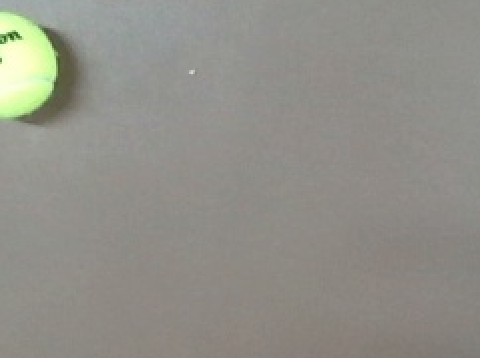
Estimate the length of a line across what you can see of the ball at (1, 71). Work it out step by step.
Actual size ~ 6.7 cm
Opposite edges: (1, 12), (1, 118)
Apparent size = 118 - 12 = 106 px
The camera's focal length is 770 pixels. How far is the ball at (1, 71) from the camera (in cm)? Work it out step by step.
Depth = focal length * actual size / apparent size = 770 * 6.7 / 106 = 48.7 cm
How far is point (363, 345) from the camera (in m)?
0.562
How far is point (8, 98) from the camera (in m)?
0.494
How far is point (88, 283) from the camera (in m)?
0.564
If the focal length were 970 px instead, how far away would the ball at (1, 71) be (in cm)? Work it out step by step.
Depth = focal length * actual size / apparent size = 970 * 6.7 / 106 = 61.3 cm
